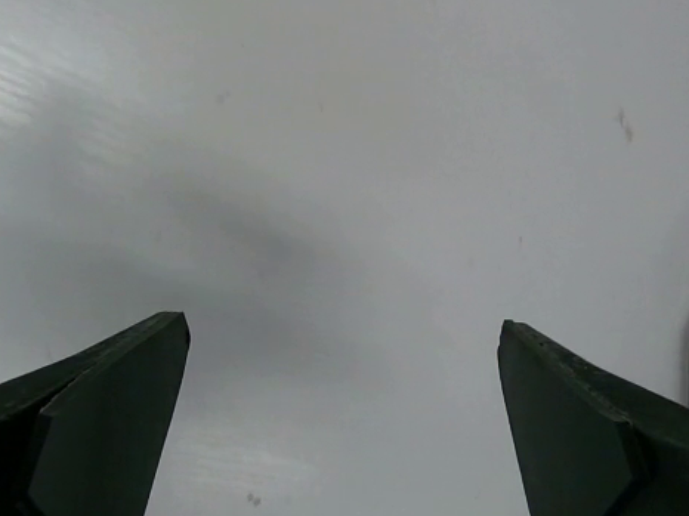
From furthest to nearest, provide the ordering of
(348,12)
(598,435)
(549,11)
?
(549,11), (348,12), (598,435)

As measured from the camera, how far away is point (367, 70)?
0.993 feet

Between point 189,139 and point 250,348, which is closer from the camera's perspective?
point 189,139

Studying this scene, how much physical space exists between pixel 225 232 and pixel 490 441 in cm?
23.6

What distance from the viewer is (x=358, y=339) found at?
330 mm

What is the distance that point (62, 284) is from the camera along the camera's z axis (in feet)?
0.840

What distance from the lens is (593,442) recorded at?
87 millimetres

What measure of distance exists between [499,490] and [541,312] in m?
0.131

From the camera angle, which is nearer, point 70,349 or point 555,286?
point 70,349

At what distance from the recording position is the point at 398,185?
324 mm

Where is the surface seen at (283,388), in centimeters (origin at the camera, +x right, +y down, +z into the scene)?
(-3.3, 7.0, 31.4)

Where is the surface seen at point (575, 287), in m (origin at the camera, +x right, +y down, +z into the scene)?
(0.163, 0.021, 0.403)

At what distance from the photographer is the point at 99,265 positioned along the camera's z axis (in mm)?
261

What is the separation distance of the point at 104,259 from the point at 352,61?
0.155 meters

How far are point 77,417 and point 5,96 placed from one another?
18.9 cm

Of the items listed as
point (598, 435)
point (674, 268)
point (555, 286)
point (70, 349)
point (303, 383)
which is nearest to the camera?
point (598, 435)

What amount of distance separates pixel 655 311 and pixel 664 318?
16 mm

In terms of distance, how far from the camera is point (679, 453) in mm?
65

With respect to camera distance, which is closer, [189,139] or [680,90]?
[189,139]

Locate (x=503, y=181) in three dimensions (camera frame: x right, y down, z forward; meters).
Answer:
(0.098, -0.048, 0.357)

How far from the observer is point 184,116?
0.266 meters

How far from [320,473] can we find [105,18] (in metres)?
0.257

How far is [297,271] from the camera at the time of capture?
1.002 ft
